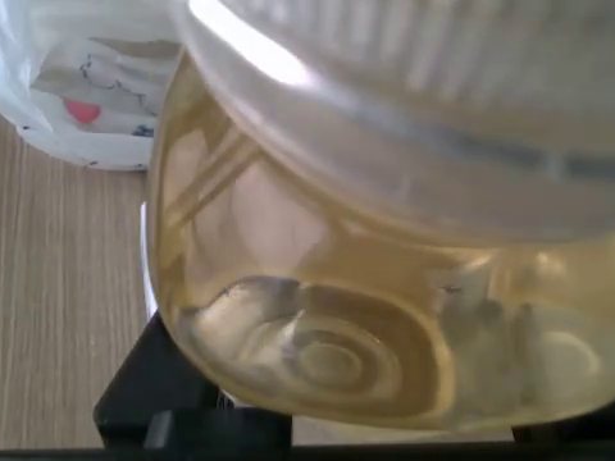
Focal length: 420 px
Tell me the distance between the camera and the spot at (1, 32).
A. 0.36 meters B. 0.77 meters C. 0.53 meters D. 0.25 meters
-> D
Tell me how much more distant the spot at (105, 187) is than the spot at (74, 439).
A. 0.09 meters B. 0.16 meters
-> A
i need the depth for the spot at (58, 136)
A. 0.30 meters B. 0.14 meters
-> A
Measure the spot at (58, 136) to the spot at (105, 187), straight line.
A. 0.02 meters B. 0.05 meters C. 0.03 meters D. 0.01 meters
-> B
